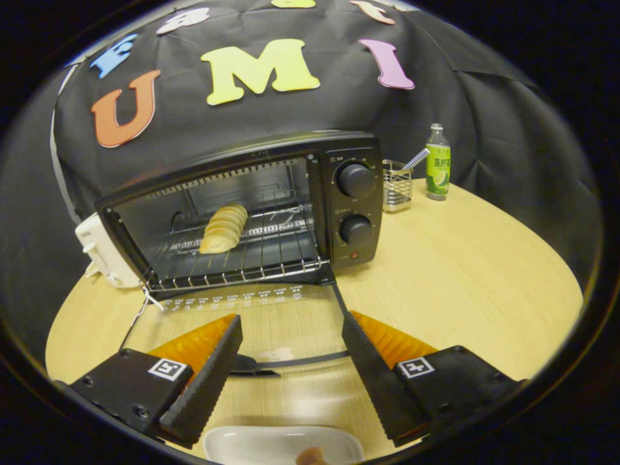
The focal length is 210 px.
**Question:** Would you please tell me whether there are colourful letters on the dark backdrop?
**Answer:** Yes, there are.

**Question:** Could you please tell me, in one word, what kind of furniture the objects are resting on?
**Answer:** Table

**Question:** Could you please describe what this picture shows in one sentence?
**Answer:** A gripper with two orange and black fingers faces an open toaster oven with a bread-like item inside, on a light wooden surface with a green-labelled bottle, a wire basket and a white dish nearby, in front of a black backdrop with colourful letters.

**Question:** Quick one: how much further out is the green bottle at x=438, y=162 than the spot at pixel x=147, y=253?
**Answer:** Roughly 16.5 cm

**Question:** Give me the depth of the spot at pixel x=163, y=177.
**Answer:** Roughly 16.1 cm

